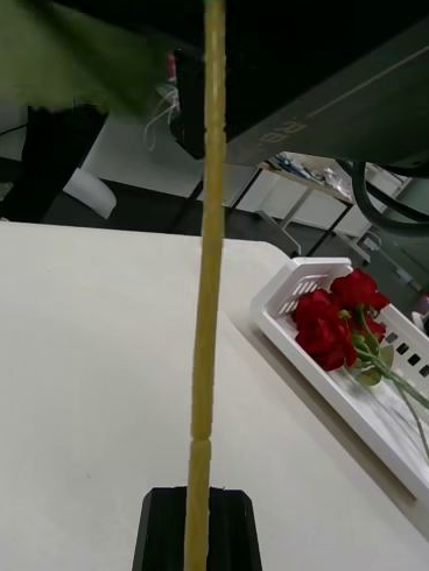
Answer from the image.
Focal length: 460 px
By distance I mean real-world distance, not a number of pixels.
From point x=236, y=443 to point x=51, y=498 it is 20.6 cm.
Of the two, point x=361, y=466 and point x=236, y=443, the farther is point x=361, y=466.
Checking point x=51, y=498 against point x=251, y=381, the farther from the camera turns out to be point x=251, y=381.
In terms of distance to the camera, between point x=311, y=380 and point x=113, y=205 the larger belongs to point x=113, y=205.
